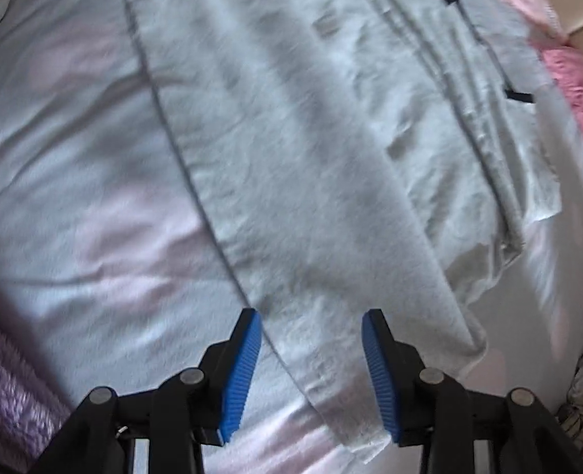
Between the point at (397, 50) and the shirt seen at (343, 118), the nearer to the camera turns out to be the shirt seen at (343, 118).
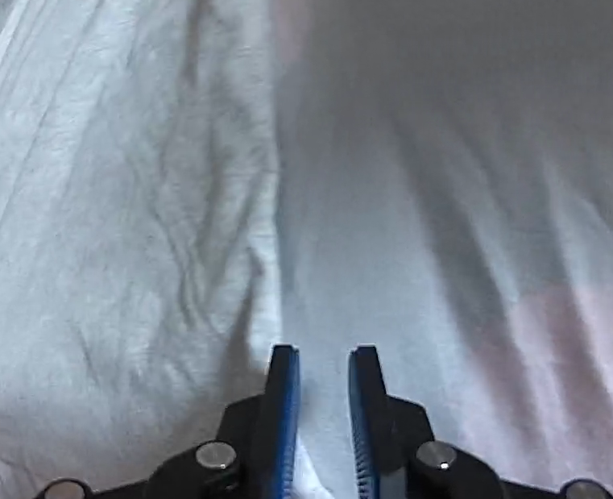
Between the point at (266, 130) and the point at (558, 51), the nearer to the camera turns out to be the point at (558, 51).
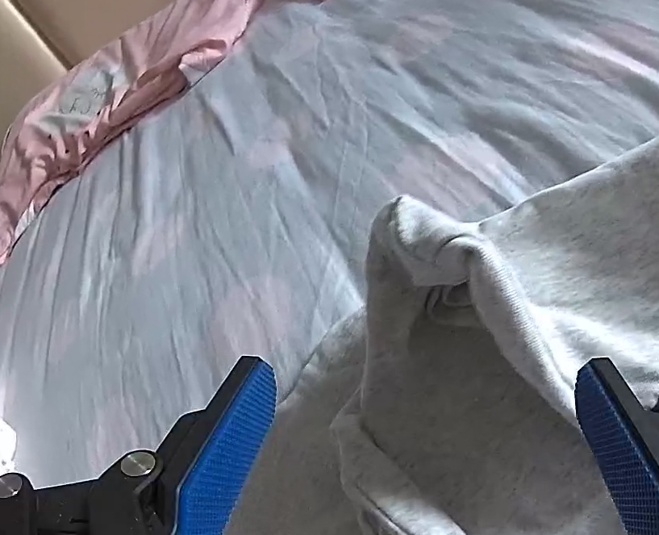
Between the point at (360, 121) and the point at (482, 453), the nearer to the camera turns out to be the point at (482, 453).
